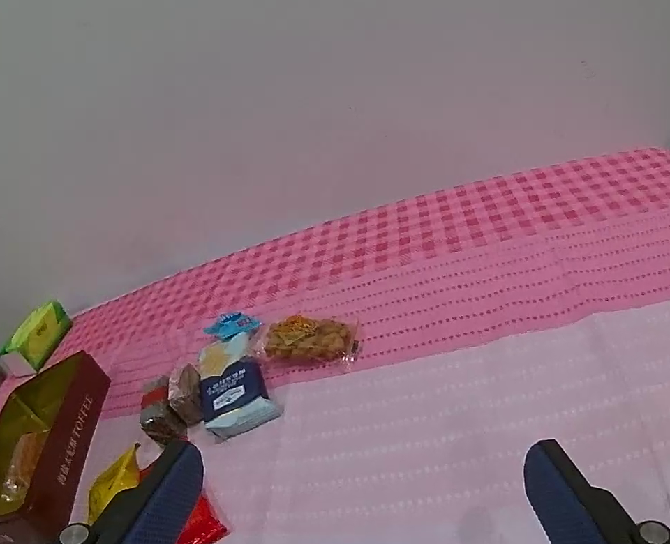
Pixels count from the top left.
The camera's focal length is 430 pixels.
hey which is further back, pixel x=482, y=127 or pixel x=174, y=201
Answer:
Pixel x=174, y=201.
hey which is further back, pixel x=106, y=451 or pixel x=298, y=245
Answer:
Pixel x=298, y=245.
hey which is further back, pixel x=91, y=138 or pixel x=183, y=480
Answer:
Pixel x=91, y=138.
